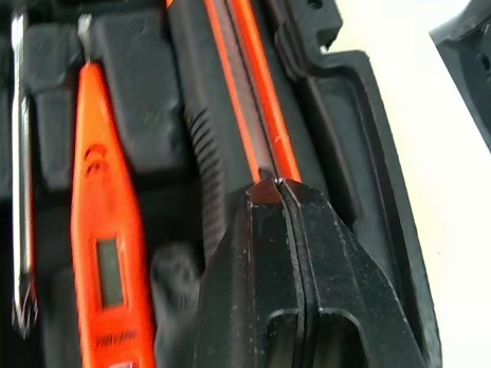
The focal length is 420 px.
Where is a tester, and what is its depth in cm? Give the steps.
Location: (102, 235)
Edges: (71, 246), (143, 239)
Apparent size = √((143 − 71)² + (246 − 239)²) = 72 px
Physical size ≈ 1.7 cm
Distance from the camera = focal length × physical size / apparent size = 420 × 1.7 / 72 = 9.9 cm
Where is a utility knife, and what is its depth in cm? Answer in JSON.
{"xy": [224, 43], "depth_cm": 11.9}
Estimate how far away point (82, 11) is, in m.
0.140
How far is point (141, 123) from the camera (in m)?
0.112
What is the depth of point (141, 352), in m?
0.096
